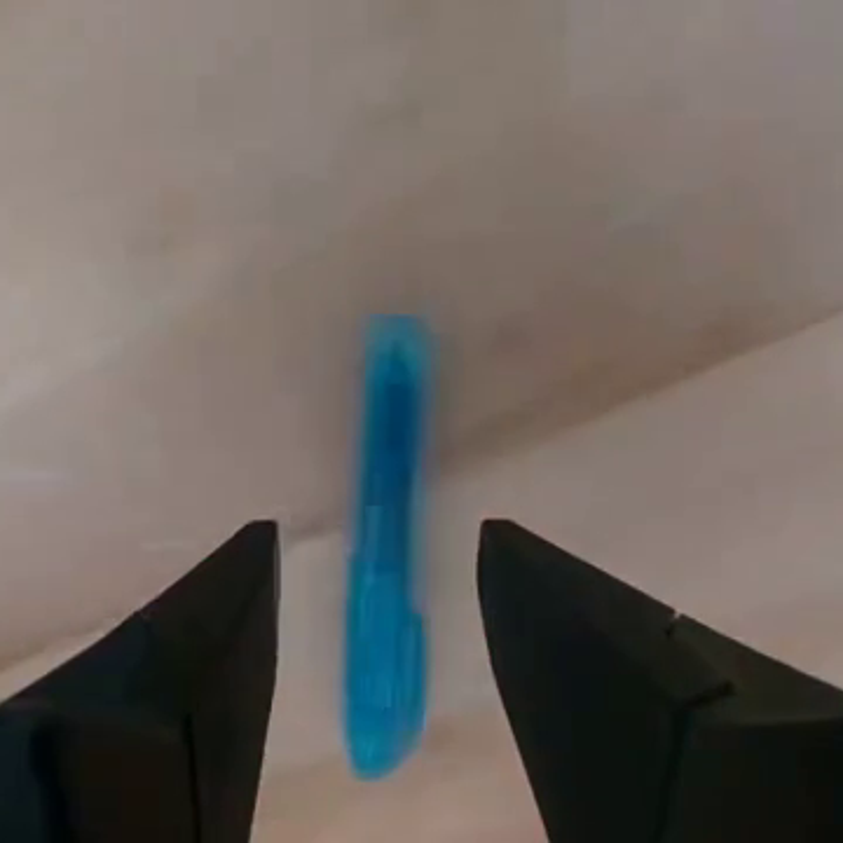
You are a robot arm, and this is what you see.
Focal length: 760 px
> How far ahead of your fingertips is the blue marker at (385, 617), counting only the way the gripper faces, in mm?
About 24 millimetres along the axis.
